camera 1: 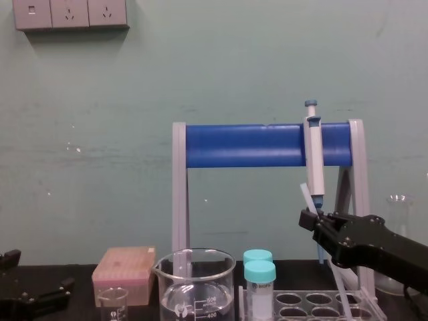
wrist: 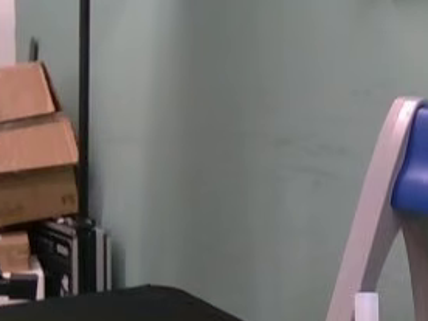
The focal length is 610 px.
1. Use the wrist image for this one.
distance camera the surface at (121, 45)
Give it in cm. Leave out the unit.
178.0
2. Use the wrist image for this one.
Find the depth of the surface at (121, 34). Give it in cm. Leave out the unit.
177.7
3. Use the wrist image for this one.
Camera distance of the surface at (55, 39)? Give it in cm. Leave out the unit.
234.2
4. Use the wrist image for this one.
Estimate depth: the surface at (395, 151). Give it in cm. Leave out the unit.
37.2
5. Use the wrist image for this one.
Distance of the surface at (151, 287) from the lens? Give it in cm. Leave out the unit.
89.3
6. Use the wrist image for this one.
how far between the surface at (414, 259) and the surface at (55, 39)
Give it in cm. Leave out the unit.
211.1
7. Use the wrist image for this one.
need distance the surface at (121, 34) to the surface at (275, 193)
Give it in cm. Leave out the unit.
80.9
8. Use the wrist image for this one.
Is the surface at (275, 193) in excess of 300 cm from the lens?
no
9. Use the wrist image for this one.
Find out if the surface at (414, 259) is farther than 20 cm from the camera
yes
